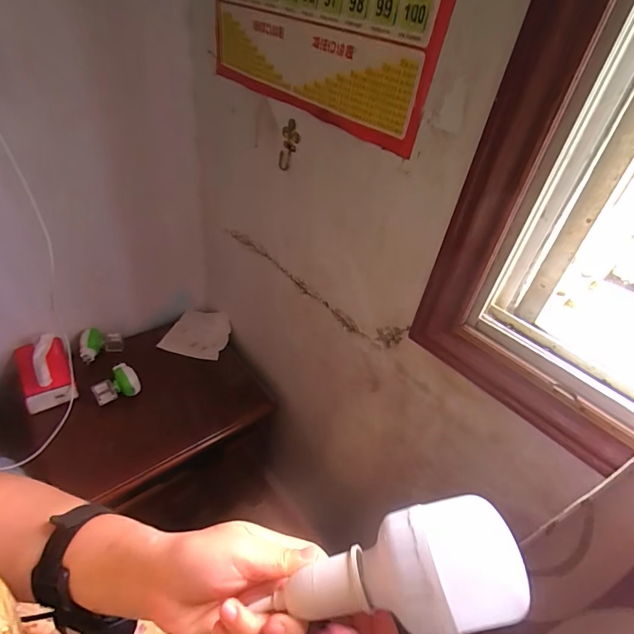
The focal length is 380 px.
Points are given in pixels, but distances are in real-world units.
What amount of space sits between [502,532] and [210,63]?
0.838 m

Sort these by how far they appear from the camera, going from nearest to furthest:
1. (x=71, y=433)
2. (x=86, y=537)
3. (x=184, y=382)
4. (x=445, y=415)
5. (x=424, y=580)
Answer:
1. (x=424, y=580)
2. (x=86, y=537)
3. (x=445, y=415)
4. (x=71, y=433)
5. (x=184, y=382)

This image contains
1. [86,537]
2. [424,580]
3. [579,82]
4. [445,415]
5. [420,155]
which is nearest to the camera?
[424,580]

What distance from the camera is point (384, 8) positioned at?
39.5cm

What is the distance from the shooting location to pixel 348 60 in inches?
18.40

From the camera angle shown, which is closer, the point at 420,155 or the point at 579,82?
the point at 579,82

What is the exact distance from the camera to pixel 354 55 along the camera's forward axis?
0.483m

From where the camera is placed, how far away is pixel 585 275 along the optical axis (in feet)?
2.315

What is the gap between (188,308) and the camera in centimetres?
105.3

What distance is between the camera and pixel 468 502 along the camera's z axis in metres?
0.245

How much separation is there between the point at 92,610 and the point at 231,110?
0.774 meters

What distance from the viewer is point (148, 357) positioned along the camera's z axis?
2.972ft

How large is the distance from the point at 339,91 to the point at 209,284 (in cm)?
62.9

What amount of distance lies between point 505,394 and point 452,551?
0.847 ft

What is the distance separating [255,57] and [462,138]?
41.6 cm

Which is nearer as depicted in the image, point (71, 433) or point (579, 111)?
point (579, 111)

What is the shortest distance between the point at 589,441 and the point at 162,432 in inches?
27.21

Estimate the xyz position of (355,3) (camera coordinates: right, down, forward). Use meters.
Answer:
(0.041, -0.340, 0.423)

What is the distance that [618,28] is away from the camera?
28.3 cm

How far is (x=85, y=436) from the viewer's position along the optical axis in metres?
0.711

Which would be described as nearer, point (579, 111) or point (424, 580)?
point (424, 580)

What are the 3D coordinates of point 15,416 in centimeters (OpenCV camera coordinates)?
(-66.7, 22.0, 83.2)

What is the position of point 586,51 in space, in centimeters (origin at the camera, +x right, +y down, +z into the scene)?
(20.2, -19.9, 29.5)
